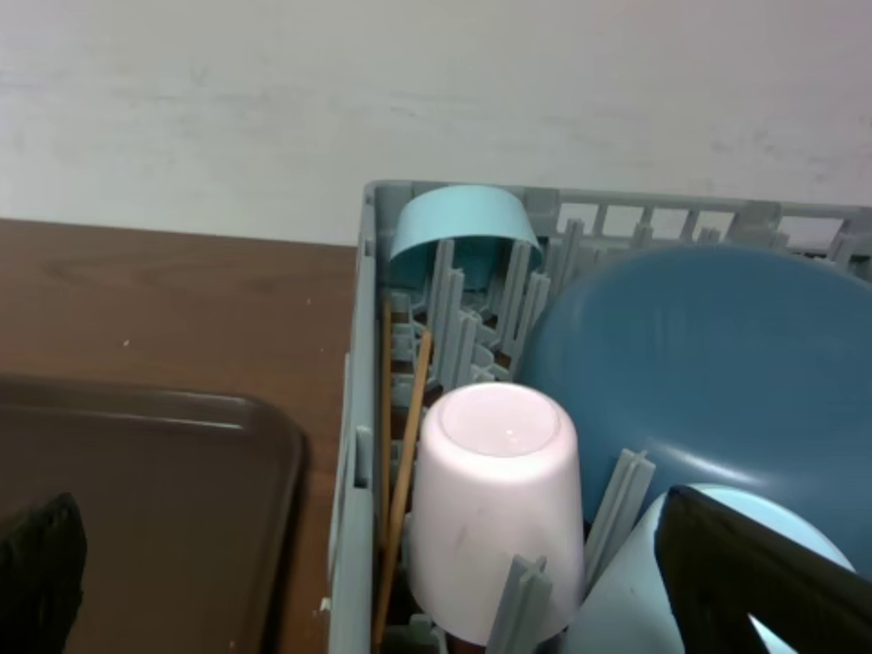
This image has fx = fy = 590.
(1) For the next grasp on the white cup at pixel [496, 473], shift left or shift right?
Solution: right
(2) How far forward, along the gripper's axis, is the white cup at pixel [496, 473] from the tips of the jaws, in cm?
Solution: 8.7 cm
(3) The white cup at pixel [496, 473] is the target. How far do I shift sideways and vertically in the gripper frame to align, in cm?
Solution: 4.7 cm to the right, 5.6 cm down
